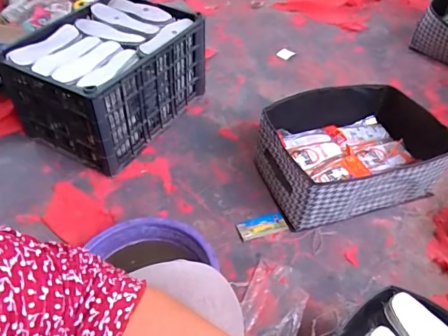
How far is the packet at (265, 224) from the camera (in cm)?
101.2
